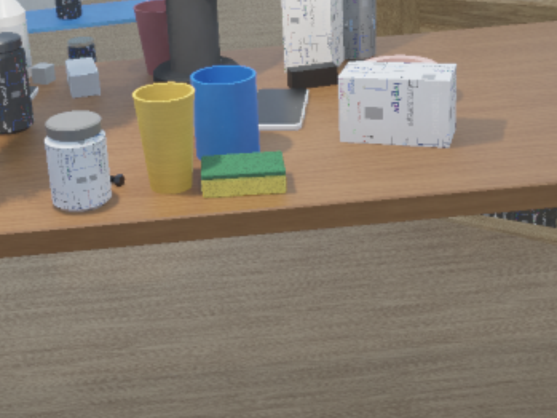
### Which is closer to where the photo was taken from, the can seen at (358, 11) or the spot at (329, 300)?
the can seen at (358, 11)

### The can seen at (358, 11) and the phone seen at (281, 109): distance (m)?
~0.26 m

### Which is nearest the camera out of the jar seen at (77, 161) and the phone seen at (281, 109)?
the jar

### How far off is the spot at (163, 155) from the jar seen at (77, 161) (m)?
~0.10 m

